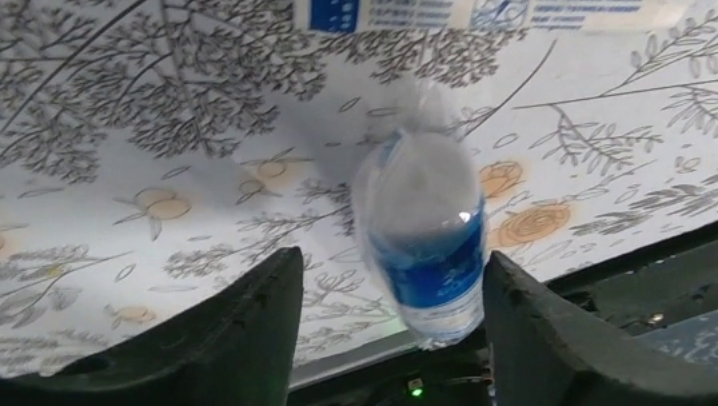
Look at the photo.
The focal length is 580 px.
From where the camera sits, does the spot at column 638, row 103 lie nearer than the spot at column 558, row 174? Yep
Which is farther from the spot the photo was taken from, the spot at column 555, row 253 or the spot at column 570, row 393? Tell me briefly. Looks like the spot at column 555, row 253.
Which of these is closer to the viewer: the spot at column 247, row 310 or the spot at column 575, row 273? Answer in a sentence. That would be the spot at column 247, row 310.
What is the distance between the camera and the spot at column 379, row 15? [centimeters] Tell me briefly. Somewhere near 10.6 cm.
